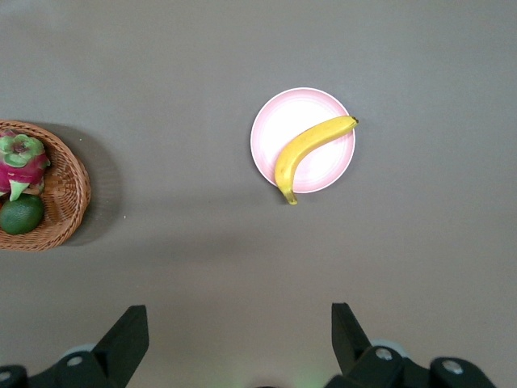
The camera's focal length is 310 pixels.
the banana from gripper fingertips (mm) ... 450
